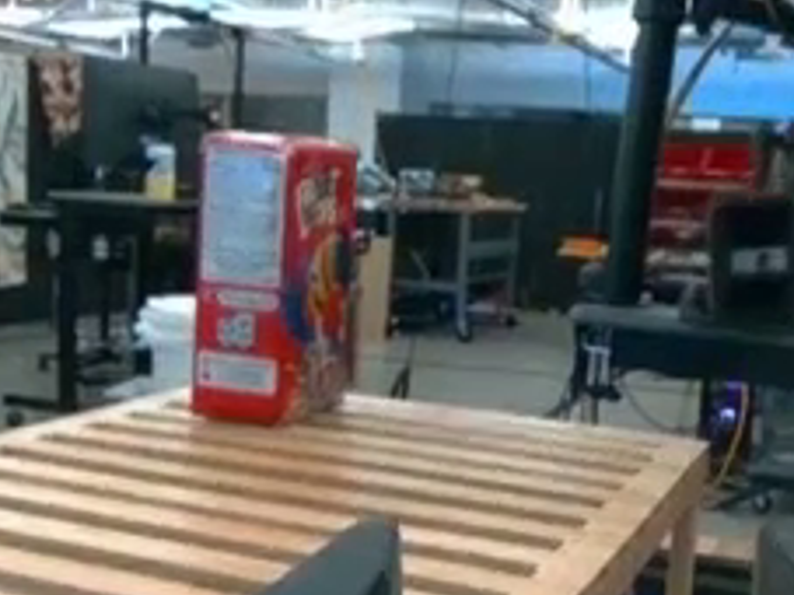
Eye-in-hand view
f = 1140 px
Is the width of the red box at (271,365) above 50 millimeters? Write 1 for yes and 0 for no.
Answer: 1
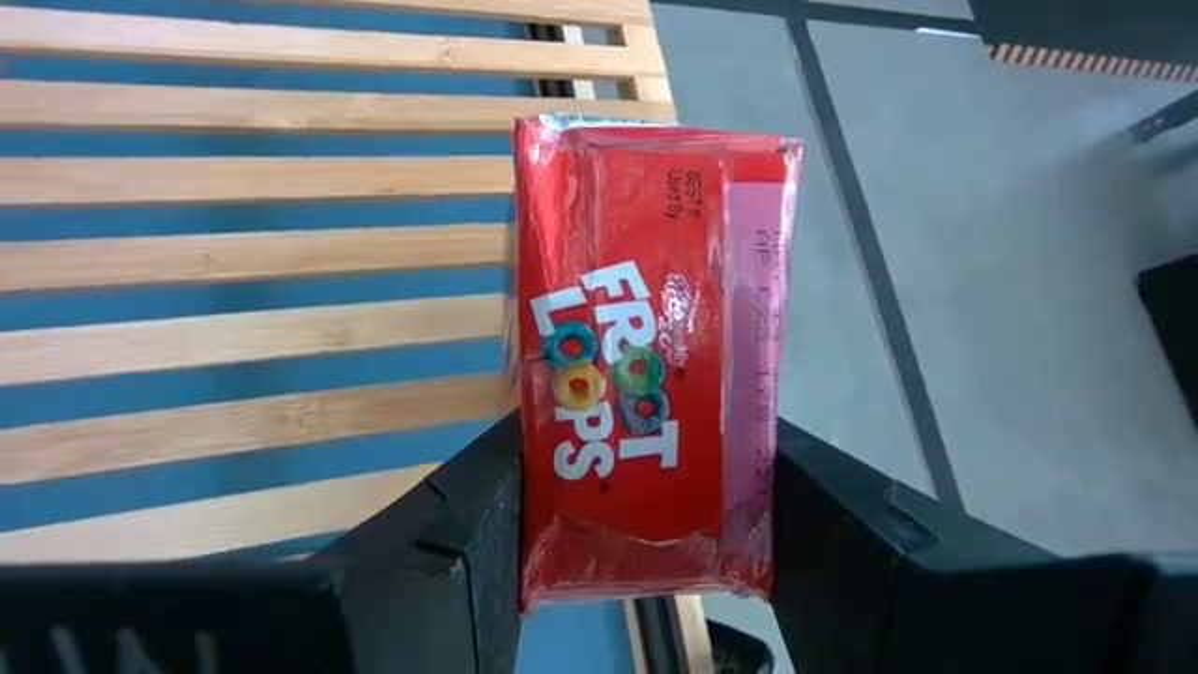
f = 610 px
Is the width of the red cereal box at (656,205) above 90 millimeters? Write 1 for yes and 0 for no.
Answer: 0
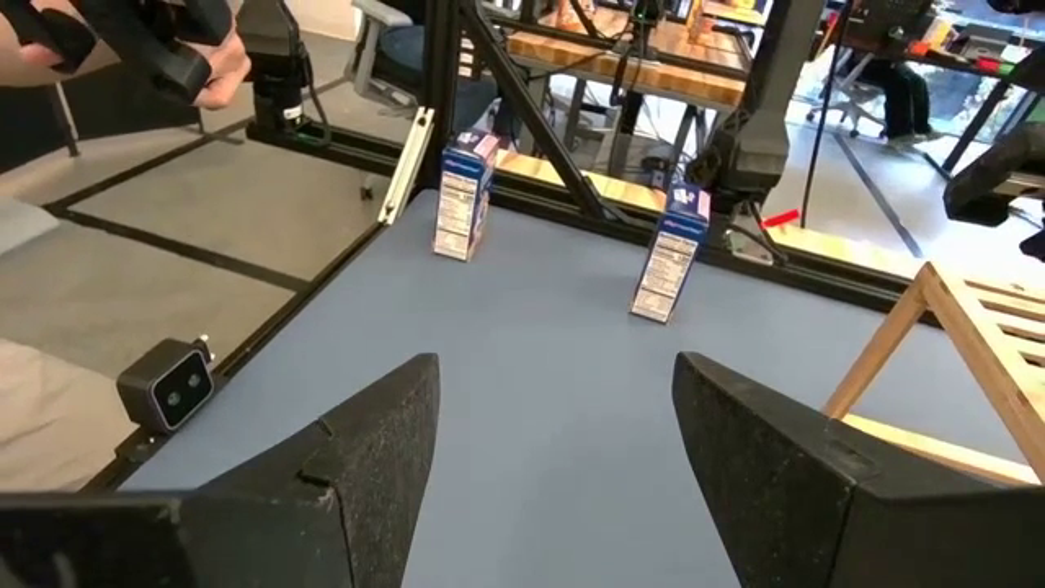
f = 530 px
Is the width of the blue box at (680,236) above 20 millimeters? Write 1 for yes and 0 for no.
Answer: 1
